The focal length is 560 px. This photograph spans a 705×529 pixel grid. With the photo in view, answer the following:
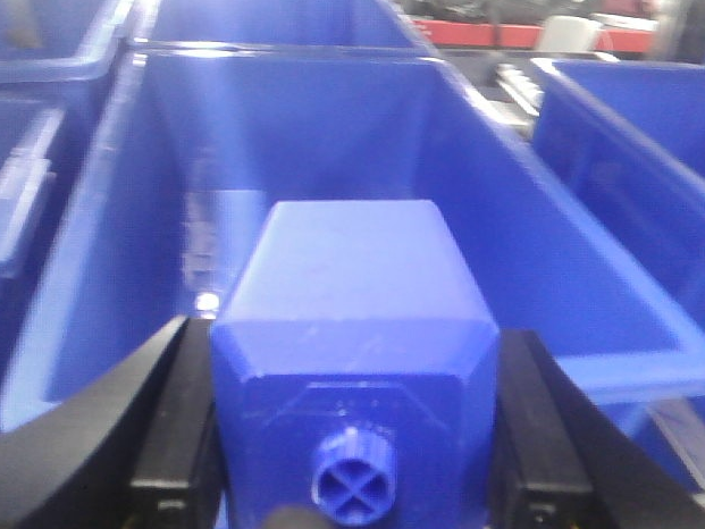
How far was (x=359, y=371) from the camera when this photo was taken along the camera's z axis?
7.8 centimetres

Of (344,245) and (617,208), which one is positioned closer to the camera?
(344,245)

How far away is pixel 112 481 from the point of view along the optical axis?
0.073 m

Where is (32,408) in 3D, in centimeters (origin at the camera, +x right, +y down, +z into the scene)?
(-13.8, 6.2, 24.2)

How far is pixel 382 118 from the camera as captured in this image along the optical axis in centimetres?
65.3

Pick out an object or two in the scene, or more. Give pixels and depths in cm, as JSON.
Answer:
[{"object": "knobbed blue block", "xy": [359, 288], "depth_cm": 9.2}]

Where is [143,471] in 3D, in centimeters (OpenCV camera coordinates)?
(-2.9, 2.8, 7.8)

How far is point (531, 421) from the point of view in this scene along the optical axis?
8.4 cm

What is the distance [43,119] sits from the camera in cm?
46.8

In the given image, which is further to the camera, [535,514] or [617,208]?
[617,208]

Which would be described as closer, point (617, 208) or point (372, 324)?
point (372, 324)

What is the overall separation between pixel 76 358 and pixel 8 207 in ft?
0.462

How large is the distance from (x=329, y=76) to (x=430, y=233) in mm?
549

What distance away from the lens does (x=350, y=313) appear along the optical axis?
0.085 m

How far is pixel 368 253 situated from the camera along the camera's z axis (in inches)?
4.05

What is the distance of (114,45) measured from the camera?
0.558 m

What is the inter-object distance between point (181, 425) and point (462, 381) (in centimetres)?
4.2
